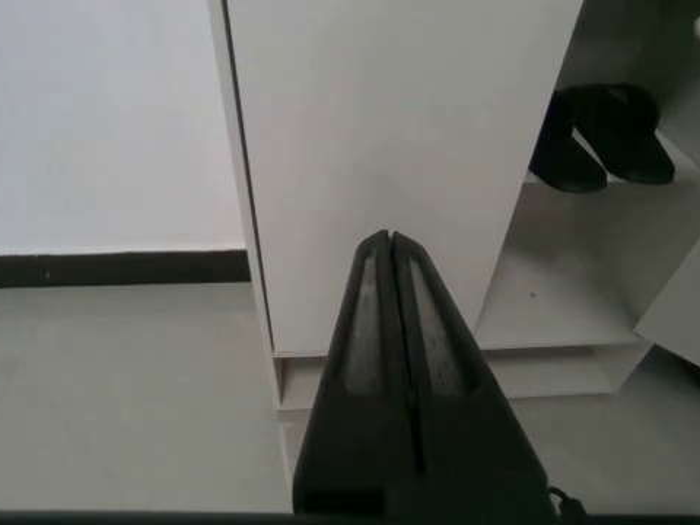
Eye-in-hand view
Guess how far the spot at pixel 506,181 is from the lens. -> 43.0 centimetres
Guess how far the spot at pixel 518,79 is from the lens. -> 36.1 centimetres
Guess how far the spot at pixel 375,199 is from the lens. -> 42.2 centimetres
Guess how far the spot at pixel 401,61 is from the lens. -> 34.0 centimetres
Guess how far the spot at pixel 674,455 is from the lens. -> 68.8 centimetres
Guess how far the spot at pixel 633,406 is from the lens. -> 73.6 centimetres
